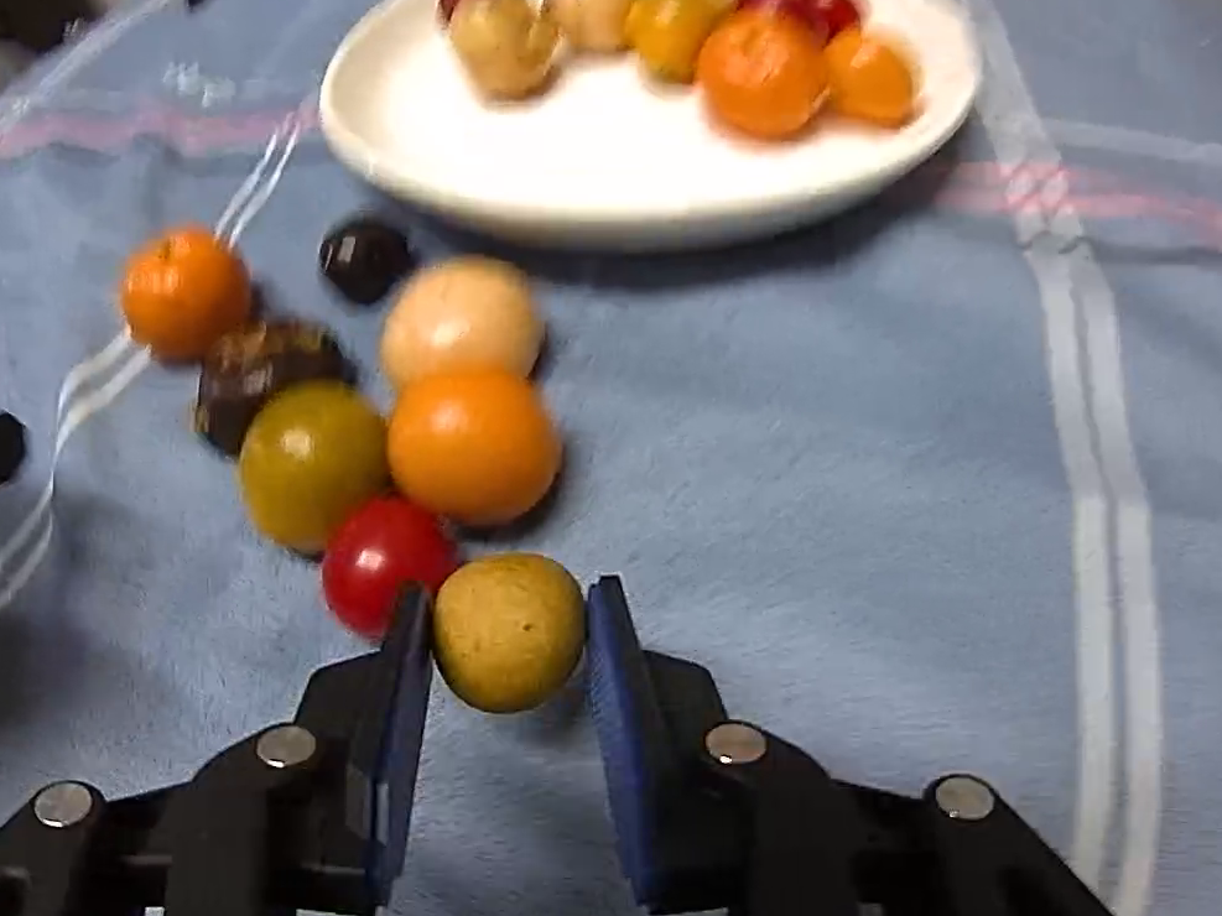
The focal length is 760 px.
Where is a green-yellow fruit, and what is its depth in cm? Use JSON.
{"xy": [507, 614], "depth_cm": 11.3}
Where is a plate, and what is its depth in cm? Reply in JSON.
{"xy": [609, 161], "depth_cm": 26.1}
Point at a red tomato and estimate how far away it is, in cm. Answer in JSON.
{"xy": [389, 541], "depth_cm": 16.1}
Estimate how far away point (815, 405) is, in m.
0.185
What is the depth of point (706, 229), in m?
0.201
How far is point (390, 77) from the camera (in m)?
0.309
